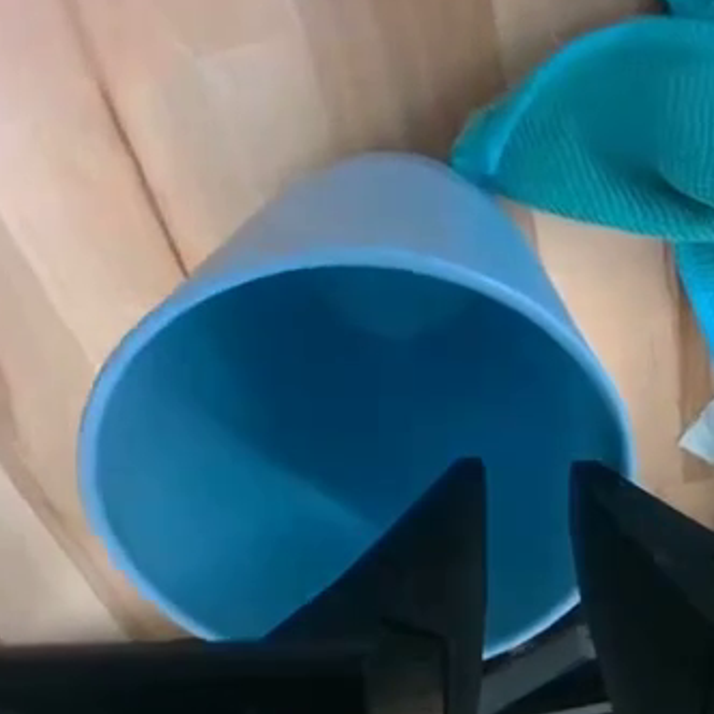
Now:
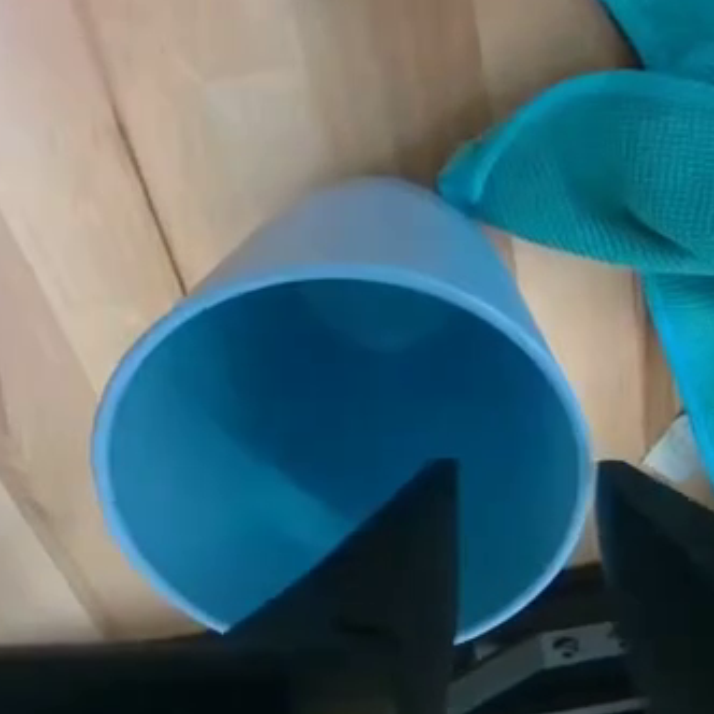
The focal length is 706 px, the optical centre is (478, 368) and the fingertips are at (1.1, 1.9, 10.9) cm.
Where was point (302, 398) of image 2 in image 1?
[313, 391]
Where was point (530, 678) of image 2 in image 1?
[573, 669]
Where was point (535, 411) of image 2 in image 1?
[565, 396]
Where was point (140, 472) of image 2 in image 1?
[129, 480]
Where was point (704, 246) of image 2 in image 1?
out of view
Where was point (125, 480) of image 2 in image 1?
[112, 491]
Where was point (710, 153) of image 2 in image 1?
out of view
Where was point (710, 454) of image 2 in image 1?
out of view
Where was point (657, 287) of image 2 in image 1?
[691, 257]
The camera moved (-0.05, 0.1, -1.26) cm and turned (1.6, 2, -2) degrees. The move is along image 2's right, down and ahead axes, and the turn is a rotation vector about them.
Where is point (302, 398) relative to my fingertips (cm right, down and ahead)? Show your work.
Same point in image 1: (313, 391)
Lens distortion: small
Corrected for the turn = (313, 391) rotated by (-1.6, -2, 2) degrees = (286, 405)
Shift in x = 286 − 302 = -16 px
Pixels from centre = 286 − 478 = -192 px
Depth = (focal length × move right − pixels from centre × move ahead) / shift = (706 × (-0.05) − (-192) × (-1.26)) / (-16) = (-35.3 − 241.92) / (-16) = -277.22 / (-16) = 17.3 cm
Right of the camera = (x − centre x) × depth / focal length = (302 − 478) × 17.3 / 706 = -4.3 cm
Down from the camera = (y − centre y) × depth / focal length = (398 − 368) × 17.3 / 706 = 0.7 cm
Offset = (right, down, depth) − fingertips = (-4.3, 0.7, 17.3) − (1.1, 1.9, 10.9) = (-5.4, -1.2, 6.4) cm
Between the fingers? no
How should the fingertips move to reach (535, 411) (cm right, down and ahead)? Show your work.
Same point in image 1: (565, 396)
Lens distortion: small
Corrected for the turn = (565, 396) rotated by (-1.6, -2, 2) degrees = (539, 418)
Shift in y = 418 − 411 = 7 px, too small to triangulate
Depth ≈ 13.5 cm
Right of the camera = (x − centre x) × depth / focal length = (535 − 478) × 13.5 / 706 = 1.1 cm
Down from the camera = (y − centre y) × depth / focal length = (411 − 368) × 13.5 / 706 = 0.8 cm
Offset = (right, down, depth) − fingertips = (1.1, 0.8, 13.5) − (1.1, 1.9, 10.9) = (0.0, -1.1, 2.6) cm
Between the fingers? no
